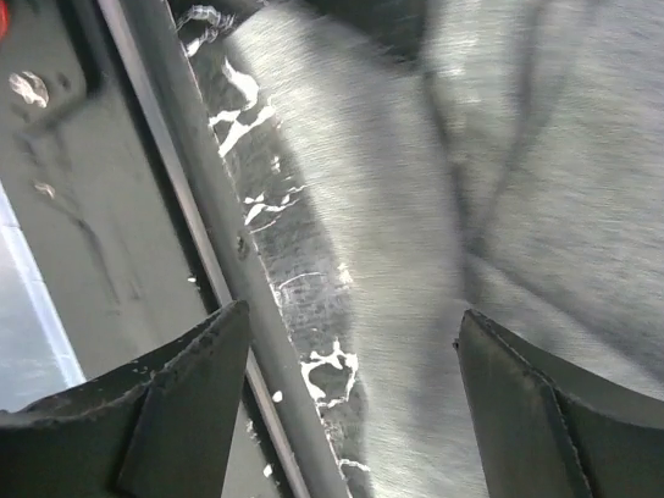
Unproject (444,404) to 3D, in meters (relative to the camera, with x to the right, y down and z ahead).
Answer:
(0.050, 0.069, 0.208)

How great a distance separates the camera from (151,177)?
24.9cm

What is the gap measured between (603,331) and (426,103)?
10.9 cm

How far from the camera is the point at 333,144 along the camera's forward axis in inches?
7.82

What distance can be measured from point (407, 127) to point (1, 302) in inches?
11.81

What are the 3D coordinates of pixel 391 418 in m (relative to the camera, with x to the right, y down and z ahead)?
(0.028, 0.079, 0.220)

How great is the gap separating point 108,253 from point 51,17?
0.122 m

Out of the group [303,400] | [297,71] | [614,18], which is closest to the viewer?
[614,18]

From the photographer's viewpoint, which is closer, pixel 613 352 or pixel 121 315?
pixel 613 352

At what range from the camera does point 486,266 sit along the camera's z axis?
187mm

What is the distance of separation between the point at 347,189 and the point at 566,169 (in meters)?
0.085

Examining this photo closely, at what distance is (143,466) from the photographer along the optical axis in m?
0.080

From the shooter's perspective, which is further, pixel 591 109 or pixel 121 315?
pixel 121 315

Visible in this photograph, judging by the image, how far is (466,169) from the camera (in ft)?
0.596

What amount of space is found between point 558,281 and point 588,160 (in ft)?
0.149

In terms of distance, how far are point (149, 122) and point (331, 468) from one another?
200mm

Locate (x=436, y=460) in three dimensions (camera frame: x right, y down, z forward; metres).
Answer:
(0.048, 0.097, 0.214)

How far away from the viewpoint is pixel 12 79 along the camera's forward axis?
0.880ft

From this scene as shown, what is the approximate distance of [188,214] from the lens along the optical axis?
0.818ft

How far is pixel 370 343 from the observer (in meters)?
0.216

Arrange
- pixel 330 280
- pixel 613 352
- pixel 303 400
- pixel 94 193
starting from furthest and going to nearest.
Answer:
pixel 94 193
pixel 303 400
pixel 330 280
pixel 613 352

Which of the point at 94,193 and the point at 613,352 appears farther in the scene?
the point at 94,193

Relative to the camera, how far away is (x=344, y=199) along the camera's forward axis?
0.672 ft
